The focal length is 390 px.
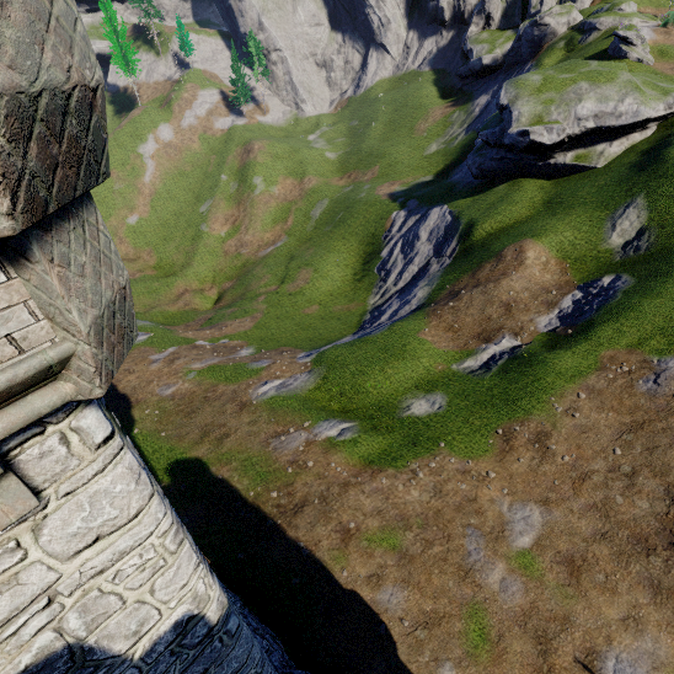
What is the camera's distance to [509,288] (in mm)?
27883

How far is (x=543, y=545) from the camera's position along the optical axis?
15.0 metres

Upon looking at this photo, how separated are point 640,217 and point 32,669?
112ft

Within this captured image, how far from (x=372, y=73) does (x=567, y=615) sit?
8308cm

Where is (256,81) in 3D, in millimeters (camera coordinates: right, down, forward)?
(-14145, -43946, 70068)

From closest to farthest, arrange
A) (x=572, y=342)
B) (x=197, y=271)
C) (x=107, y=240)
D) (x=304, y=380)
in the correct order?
(x=107, y=240) → (x=572, y=342) → (x=304, y=380) → (x=197, y=271)

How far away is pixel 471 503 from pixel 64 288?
17.7m

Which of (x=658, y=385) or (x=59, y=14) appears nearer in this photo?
(x=59, y=14)

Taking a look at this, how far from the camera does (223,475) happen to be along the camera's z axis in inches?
790

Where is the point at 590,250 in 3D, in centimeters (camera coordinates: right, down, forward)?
(1700, -573, 2771)

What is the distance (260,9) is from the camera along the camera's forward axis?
237 feet

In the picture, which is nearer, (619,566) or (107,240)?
(107,240)

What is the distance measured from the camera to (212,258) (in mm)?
56791

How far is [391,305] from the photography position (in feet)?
119

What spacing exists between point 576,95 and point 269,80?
61984mm

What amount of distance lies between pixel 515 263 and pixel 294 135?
184 ft

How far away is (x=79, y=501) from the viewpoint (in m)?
3.60

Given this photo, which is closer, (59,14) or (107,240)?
(59,14)

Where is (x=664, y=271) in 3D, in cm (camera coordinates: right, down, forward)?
(1818, -358, 2308)

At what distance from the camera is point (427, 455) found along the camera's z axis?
751 inches

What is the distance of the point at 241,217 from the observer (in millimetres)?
59887

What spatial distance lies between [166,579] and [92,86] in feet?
17.3

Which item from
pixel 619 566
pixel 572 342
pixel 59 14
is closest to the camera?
pixel 59 14
